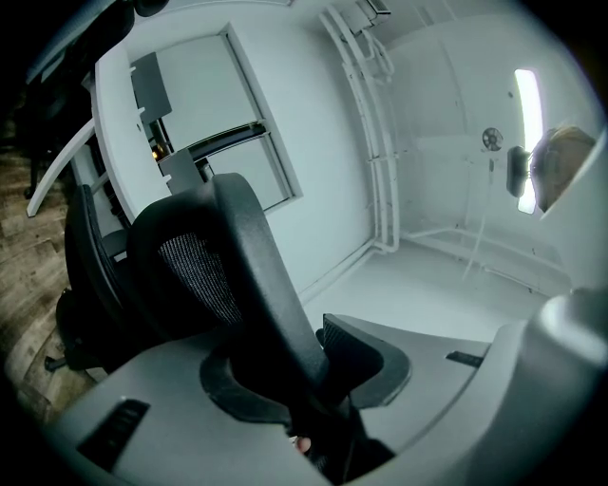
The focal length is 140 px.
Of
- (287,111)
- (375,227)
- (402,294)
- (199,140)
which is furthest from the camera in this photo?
(375,227)

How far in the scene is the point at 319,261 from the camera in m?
1.729

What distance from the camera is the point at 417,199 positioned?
187.1 cm

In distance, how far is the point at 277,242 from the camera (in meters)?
1.367

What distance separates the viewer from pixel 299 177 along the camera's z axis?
128.6 centimetres

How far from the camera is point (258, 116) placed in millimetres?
1031

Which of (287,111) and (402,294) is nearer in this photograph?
(287,111)

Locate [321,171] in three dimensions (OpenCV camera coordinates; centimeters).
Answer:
(18.3, -75.9, 138.8)

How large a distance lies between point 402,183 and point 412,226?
720 mm

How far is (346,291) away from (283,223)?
125.2 centimetres

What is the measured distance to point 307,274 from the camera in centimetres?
168.2

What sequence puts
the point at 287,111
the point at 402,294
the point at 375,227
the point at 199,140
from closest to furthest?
1. the point at 199,140
2. the point at 287,111
3. the point at 402,294
4. the point at 375,227

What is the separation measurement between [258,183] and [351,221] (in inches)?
48.30

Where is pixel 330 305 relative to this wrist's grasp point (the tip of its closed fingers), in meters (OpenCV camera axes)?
(0.332, 0.731, 1.658)

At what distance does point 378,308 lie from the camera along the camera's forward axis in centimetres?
154.4

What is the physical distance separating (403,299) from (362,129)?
7.304ft

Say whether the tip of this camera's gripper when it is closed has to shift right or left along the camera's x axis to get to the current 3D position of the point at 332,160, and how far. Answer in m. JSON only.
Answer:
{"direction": "right", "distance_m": 0.308}

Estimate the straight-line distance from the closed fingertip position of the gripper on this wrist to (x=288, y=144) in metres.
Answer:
1.403

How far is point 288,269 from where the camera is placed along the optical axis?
151.9cm

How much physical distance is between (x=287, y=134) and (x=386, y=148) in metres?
1.037

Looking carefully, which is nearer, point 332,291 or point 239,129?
point 239,129

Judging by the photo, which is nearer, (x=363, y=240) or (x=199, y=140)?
(x=199, y=140)

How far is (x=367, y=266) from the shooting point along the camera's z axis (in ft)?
6.915

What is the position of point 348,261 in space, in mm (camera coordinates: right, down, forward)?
(625, 238, 1974)

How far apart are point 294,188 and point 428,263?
218.7 centimetres

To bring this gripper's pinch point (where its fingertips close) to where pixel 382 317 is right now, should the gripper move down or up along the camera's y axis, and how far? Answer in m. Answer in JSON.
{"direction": "down", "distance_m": 0.793}

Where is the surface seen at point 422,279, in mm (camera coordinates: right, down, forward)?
(1619, 478, 1621)
